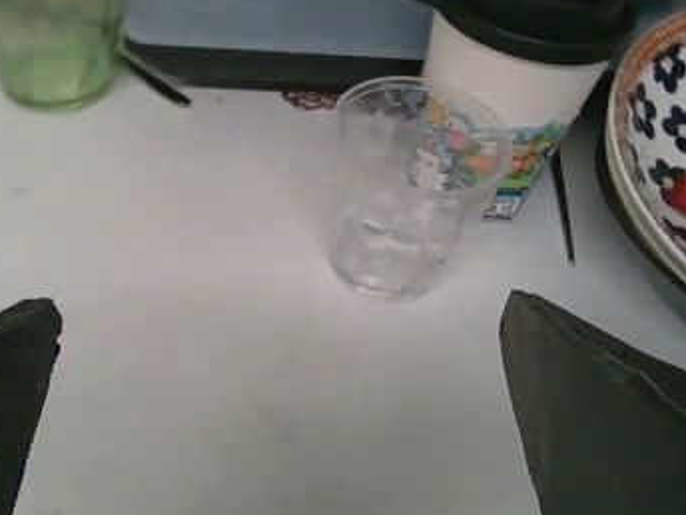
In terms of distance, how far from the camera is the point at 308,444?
0.300 meters

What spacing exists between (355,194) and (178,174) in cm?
12.1

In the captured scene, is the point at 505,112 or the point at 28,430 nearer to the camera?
the point at 28,430

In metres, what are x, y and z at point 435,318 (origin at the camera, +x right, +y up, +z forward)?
(0.040, -0.026, 0.351)

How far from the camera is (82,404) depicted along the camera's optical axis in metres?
0.295

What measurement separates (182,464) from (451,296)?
0.144 meters

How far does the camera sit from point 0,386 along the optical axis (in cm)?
12.0

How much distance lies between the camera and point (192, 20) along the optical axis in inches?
15.53

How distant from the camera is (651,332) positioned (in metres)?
0.367

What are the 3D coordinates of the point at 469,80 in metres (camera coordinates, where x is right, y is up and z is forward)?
(0.054, 0.076, 0.338)

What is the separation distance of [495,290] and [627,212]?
0.066 metres

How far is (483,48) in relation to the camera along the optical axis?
32.2 centimetres

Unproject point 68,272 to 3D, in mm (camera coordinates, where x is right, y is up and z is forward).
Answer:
(-120, -7, 335)

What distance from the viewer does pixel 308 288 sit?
1.150 ft

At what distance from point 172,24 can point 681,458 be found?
355 mm

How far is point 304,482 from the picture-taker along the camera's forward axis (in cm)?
29.0

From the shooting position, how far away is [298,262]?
36.0 centimetres

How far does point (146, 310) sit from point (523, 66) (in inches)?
7.31

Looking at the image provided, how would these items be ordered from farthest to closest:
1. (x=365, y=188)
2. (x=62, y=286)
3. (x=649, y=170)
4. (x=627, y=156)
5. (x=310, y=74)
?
(x=310, y=74)
(x=649, y=170)
(x=627, y=156)
(x=62, y=286)
(x=365, y=188)

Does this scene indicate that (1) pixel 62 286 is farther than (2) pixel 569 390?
Yes

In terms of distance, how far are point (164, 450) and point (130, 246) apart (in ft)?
0.335

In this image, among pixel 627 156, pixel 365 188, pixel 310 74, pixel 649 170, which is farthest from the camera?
pixel 310 74

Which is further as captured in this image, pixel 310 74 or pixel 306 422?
pixel 310 74
